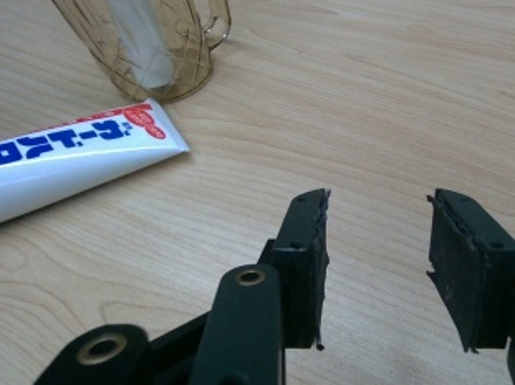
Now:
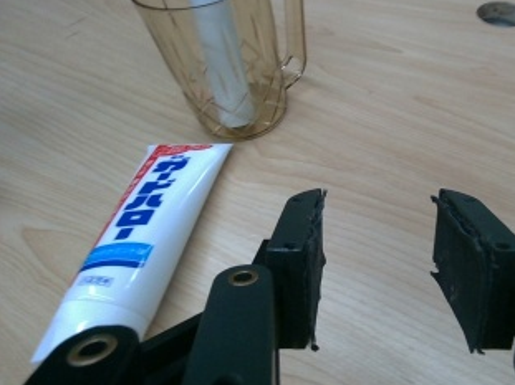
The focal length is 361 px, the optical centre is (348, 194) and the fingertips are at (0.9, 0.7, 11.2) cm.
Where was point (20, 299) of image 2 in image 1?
out of view
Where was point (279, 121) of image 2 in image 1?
[203, 83]
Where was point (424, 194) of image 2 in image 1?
[348, 145]
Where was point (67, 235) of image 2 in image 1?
out of view
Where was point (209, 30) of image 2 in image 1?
out of view
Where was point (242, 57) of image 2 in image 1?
[157, 18]
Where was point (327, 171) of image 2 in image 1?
[247, 128]
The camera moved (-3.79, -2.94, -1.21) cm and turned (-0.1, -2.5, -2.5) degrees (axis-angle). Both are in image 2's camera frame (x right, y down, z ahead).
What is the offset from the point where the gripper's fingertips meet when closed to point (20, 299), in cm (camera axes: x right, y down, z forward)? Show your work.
Match in image 1: out of view, so can't triangulate
Depth by eye ≈ 20.0 cm
Right of the camera ≈ -18.3 cm
Down from the camera ≈ 5.9 cm
From the fingertips = (right, down, depth) − fingertips = (-18.3, 5.9, 20.0) − (0.9, 0.7, 11.2) = (-19.2, 5.2, 8.8) cm
Between the fingers? no
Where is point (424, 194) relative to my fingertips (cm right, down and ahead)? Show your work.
Match in image 1: (348, 145)
Lens distortion: small
Corrected for the turn = (348, 145) rotated by (0.1, 2.5, 2.5) degrees = (366, 145)
Parallax in x = 366 − 424 = -58 px
Pixels from centre = 366 − 348 = 18 px
Depth = (focal length × move right − pixels from centre × move ahead) ÷ parallax = (361 × (-3.79) − 18 × (-1.21)) ÷ (-58) = (-1368.19 − (-21.78)) ÷ (-58) = -1346.41 ÷ (-58) = 23.2 cm
Right of the camera = (x − centre x) × depth ÷ focal length = (424 − 348) × 23.2 ÷ 361 = 4.9 cm
Down from the camera = (y − centre y) × depth ÷ focal length = (194 − 194) × 23.2 ÷ 361 = 0.0 cm
From the fingertips = (right, down, depth) − fingertips = (4.9, 0.0, 23.2) − (0.9, 0.7, 11.2) = (4.0, -0.7, 12.0) cm
Between the fingers? no
